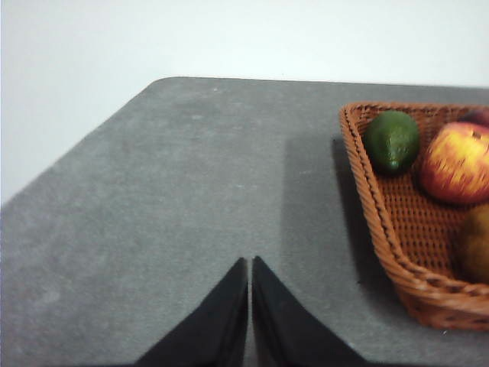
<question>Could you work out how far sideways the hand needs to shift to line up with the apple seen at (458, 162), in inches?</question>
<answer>7in right</answer>
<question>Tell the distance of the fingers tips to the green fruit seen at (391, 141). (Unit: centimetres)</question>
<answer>~28cm</answer>
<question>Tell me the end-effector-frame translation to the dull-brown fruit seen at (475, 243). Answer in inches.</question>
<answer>6in right, 2in down, 4in forward</answer>
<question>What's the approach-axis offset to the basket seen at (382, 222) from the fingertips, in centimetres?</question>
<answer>~10cm</answer>
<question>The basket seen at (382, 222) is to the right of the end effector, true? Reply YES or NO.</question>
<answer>YES</answer>
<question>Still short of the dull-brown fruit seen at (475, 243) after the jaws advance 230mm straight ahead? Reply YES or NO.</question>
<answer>NO</answer>
